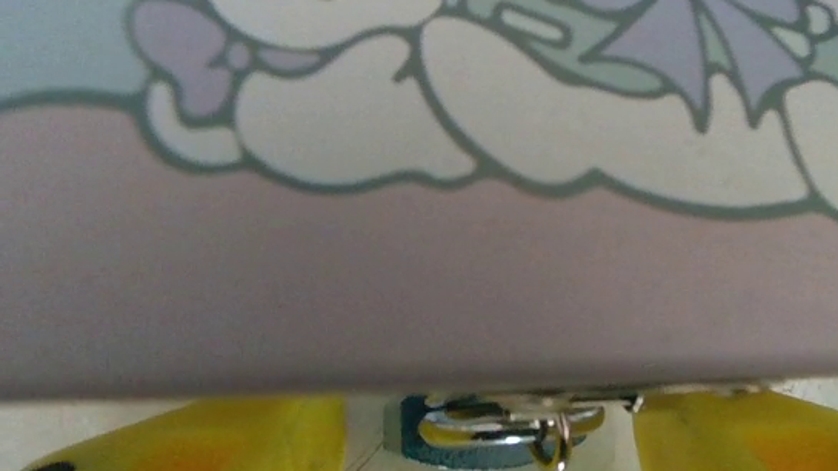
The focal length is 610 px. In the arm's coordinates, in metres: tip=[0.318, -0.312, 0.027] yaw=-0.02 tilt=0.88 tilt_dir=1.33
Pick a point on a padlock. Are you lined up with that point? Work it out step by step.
Padlock: at (460, 459)
Going straight down, the gripper lands at: (488, 396)
Gap right in the image ≈ -0.004 m
Gap up in the image ≈ -0.009 m
Image right, in the arm's axes = (cos(yaw), sin(yaw)) = (cos(-0.02), sin(-0.02)) = (1.000, -0.020)
Image up, in the arm's axes = (-sin(yaw), cos(yaw)) = (0.020, 1.000)
Move = gap right · image right + gap up · image up = -0.004 · (1.000, -0.020) + (-0.009) · (0.020, 1.000) = (-0.004, -0.009) m
Goal = tip + move = (0.318, -0.312) + (-0.004, -0.009) = (0.314, -0.321) m
Distance to move = √((-0.004)² + (-0.009)²) = 0.010 m
Lined up (within 0.02 m)? 0.010 < 0.02, so yes
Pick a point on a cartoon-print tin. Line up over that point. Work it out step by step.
Cartoon-print tin: at (460, 259)
Going straight down, the gripper lands at: (488, 396)
Gap right in the image ≈ -0.015 m
Gap up in the image ≈ 0.010 m
Image right, in the arm's axes = (cos(yaw), sin(yaw)) = (cos(-0.02), sin(-0.02)) = (1.000, -0.020)
Image up, in the arm's axes = (-sin(yaw), cos(yaw)) = (0.020, 1.000)
Move = gap right · image right + gap up · image up = -0.015 · (1.000, -0.020) + 0.010 · (0.020, 1.000) = (-0.015, 0.010) m
Goal = tip + move = (0.318, -0.312) + (-0.015, 0.010) = (0.303, -0.302) m
Distance to move = √((-0.015)² + 0.010²) = 0.018 m
Lined up before moving (within 0.02 m)? 0.018 < 0.02, so yes
